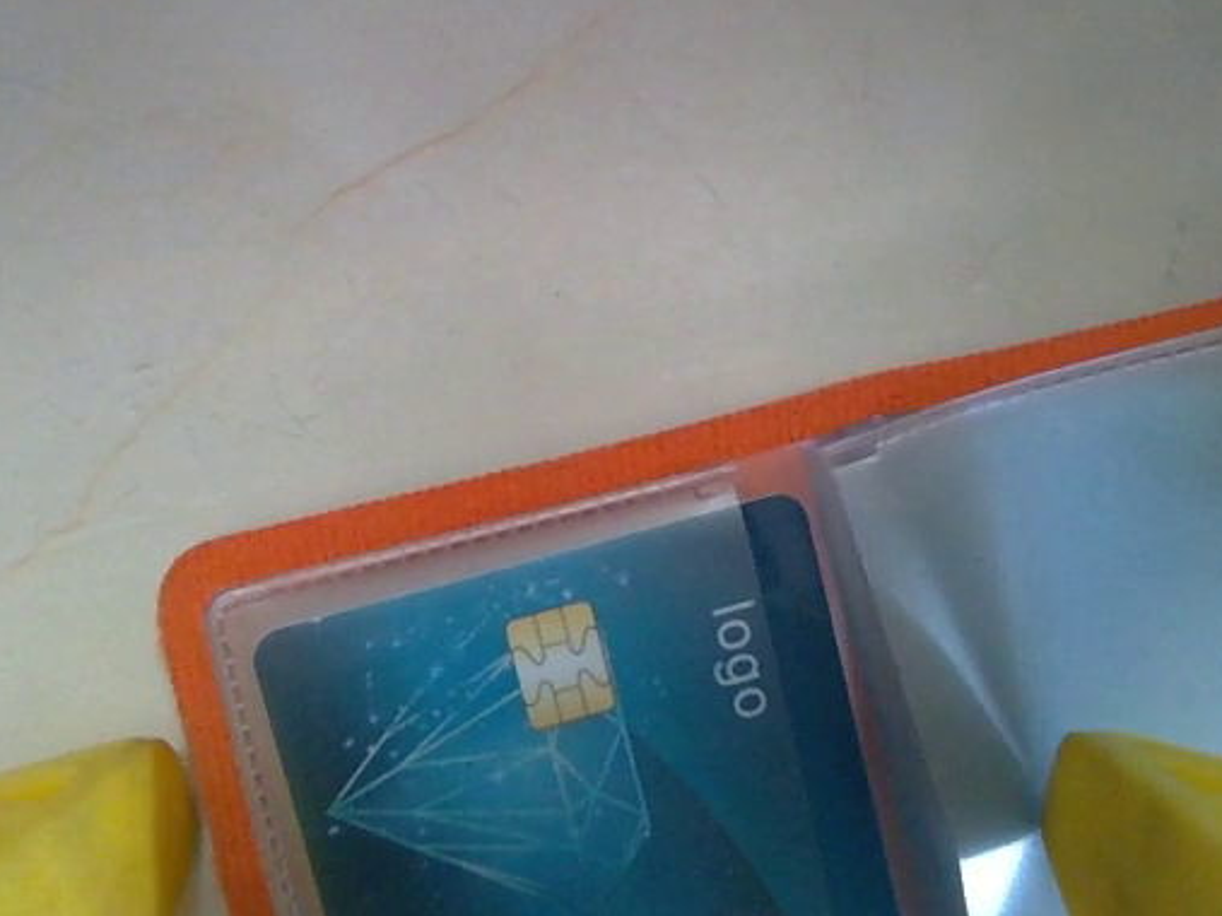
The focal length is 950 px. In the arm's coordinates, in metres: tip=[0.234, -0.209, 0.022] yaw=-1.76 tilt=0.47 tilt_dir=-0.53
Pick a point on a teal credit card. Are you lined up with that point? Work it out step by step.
Teal credit card: pixel (579, 784)
Spot straight below the gripper: (614, 785)
Offset right in the picture ≈ -0.004 m
Offset up in the picture ≈ 0.001 m
Picture right, in the arm's axes = (cos(yaw), sin(yaw)) = (cos(-1.76), sin(-1.76)) = (-0.188, -0.982)
Picture up, in the arm's axes = (-sin(yaw), cos(yaw)) = (0.982, -0.188)
Move = offset right × picture right + offset up × picture up = -0.004 × (-0.188, -0.982) + 0.001 × (0.982, -0.188) = (0.002, 0.004) m
Goal = tip + move = (0.234, -0.209) + (0.002, 0.004) = (0.236, -0.205) m
Length of the move = √(0.002² + 0.004²) = 0.004 m
Lined up (within 0.02 m)? 0.004 < 0.02, so yes
